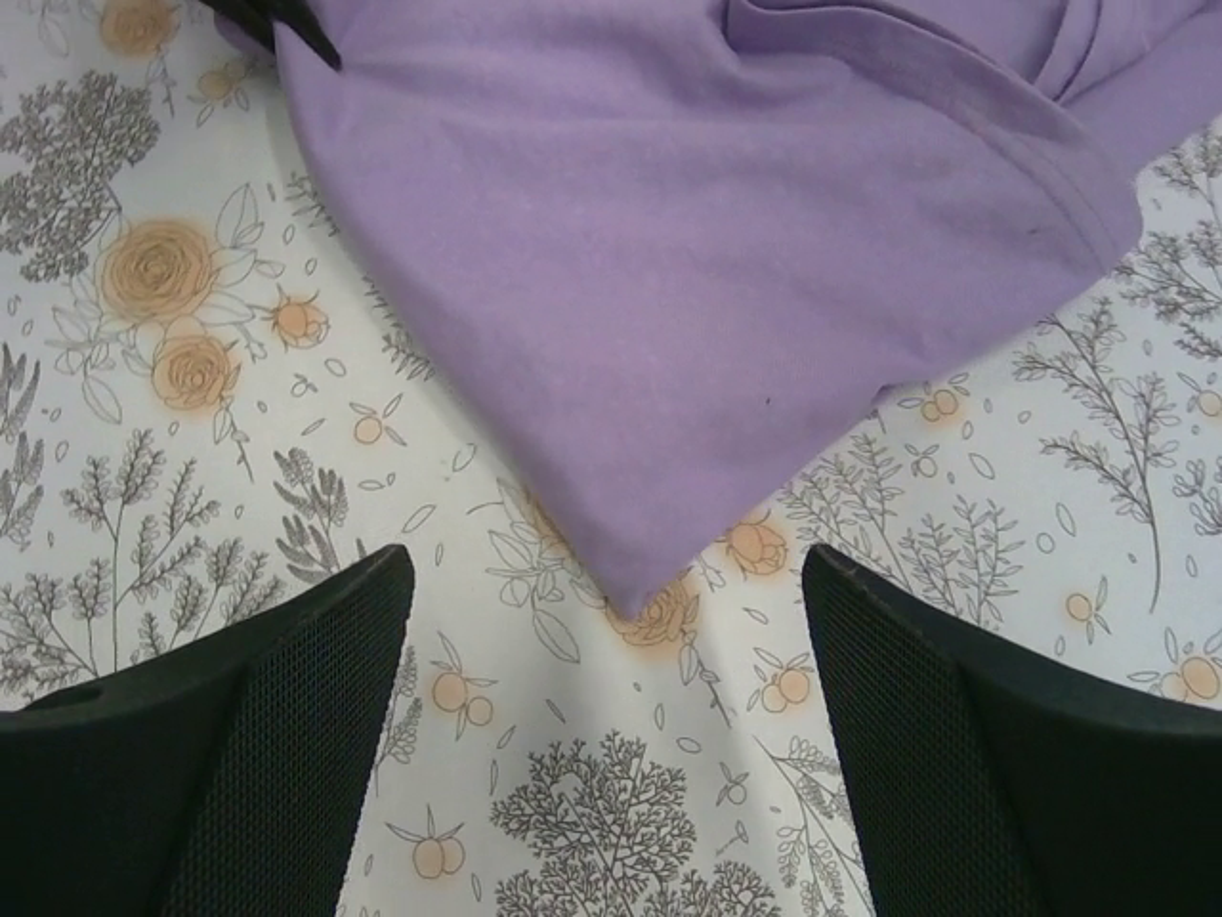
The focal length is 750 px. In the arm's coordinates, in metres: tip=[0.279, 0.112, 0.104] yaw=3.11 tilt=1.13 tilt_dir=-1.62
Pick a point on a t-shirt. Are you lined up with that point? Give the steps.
T-shirt: pixel (707, 251)
Going straight down, the gripper lands at: (598, 602)
Offset right in the image ≈ 0.036 m
Offset up in the image ≈ 0.116 m
Image right, in the arm's axes = (cos(yaw), sin(yaw)) = (cos(3.11), sin(3.11)) = (-1.000, 0.032)
Image up, in the arm's axes = (-sin(yaw), cos(yaw)) = (-0.032, -1.000)
Move = offset right × image right + offset up × image up = 0.036 × (-1.000, 0.032) + 0.116 × (-0.032, -1.000) = (-0.040, -0.115) m
Target = tip + move = (0.279, 0.112) + (-0.040, -0.115) = (0.239, -0.003) m
Length of the move = √((-0.040)² + (-0.115)²) = 0.122 m
Lined up (within 0.02 m)? 0.122 ≥ 0.02, so no
